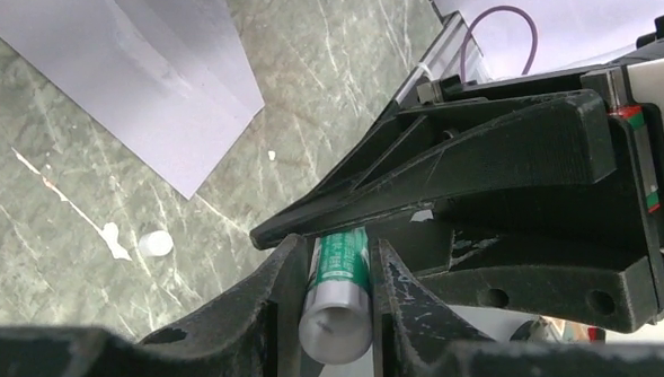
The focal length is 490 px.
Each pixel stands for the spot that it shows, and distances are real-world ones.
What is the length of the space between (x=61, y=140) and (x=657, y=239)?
387 millimetres

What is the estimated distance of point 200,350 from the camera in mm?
69

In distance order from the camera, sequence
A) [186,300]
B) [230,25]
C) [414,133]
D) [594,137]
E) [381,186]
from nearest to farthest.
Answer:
[594,137] → [381,186] → [414,133] → [186,300] → [230,25]

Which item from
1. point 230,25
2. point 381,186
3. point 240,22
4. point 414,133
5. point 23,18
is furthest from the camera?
point 240,22

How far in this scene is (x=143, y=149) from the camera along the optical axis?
1.365 ft

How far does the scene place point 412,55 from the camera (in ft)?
2.328

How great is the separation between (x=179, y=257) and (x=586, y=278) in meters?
0.358

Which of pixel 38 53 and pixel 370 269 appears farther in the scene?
pixel 38 53

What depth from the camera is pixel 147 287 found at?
0.404m

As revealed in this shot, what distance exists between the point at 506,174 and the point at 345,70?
0.491m

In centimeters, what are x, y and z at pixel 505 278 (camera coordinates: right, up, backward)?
(5.5, -2.8, -15.1)

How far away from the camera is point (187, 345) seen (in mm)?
73

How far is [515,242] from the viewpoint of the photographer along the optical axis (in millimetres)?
164

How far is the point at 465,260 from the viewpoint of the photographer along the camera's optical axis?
16.4 centimetres

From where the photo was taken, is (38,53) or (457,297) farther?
(38,53)

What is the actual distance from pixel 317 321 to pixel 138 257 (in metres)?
0.316

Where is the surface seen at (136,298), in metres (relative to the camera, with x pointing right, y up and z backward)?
(-0.155, -0.088, -0.397)

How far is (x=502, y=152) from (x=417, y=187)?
0.029 metres

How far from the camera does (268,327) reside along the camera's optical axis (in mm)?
88

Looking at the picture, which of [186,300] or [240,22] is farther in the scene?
[240,22]

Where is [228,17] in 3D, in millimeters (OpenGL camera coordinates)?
(-95, 157, -454)

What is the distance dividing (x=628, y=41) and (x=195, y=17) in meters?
0.639

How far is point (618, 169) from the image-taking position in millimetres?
127
